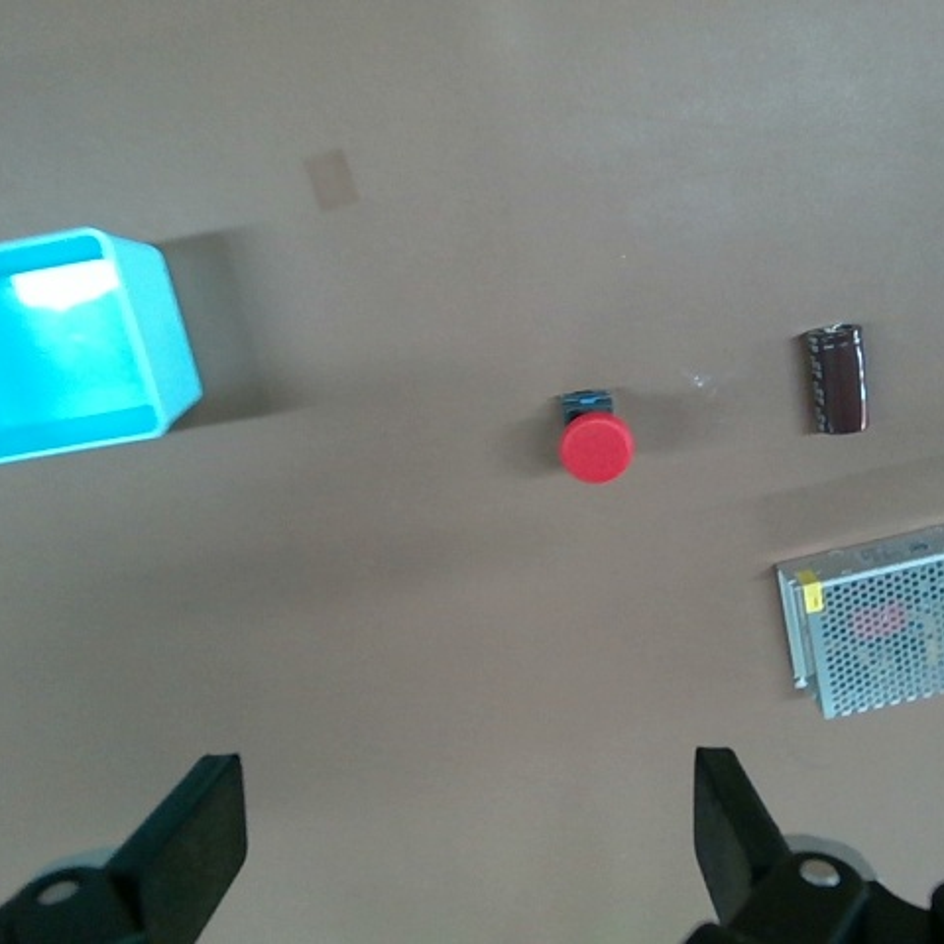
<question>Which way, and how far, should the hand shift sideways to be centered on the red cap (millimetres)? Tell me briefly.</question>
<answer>50 mm right to line up with the red cap.</answer>
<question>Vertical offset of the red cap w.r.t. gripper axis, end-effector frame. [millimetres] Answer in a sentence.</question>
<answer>Move 58 mm up.</answer>
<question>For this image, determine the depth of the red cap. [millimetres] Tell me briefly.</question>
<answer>404 mm.</answer>
